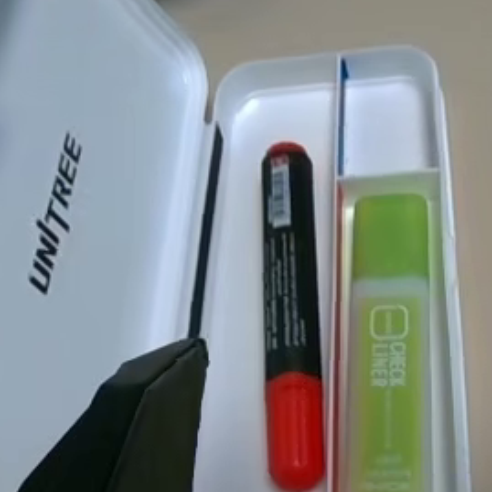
Prompt: How far from the red marker at x=288, y=171 is the lid at x=35, y=253 (m)? Just the number.
Response: 0.091

Prompt: how wide would u say the red marker at x=288, y=171 is
Answer in m. Just the number.
Response: 0.016

Prompt: depth of the lid at x=35, y=253
Answer in m. Just the number.
Response: 0.188

